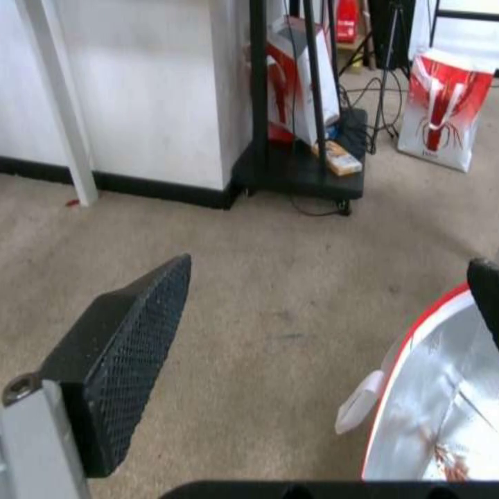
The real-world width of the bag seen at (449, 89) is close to 0.26 meters.
